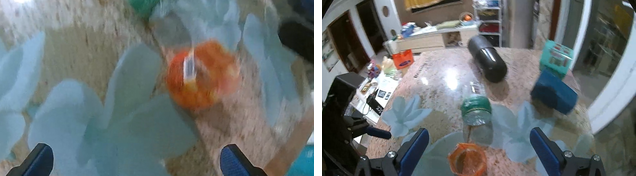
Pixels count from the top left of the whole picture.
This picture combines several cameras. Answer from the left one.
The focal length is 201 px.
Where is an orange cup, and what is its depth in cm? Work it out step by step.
Pixel: (201, 75)
Edge pixels: (192, 47), (213, 104)
Size in pixels = √((213 - 192)² + (104 - 47)²) = 61 px
Real size ≈ 6.0 cm
Distance from the camera = focal length × real size / size in pixels = 201 × 6.0 / 61 = 19.8 cm
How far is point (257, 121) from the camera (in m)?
0.262
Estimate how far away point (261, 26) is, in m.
0.314
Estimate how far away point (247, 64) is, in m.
0.277
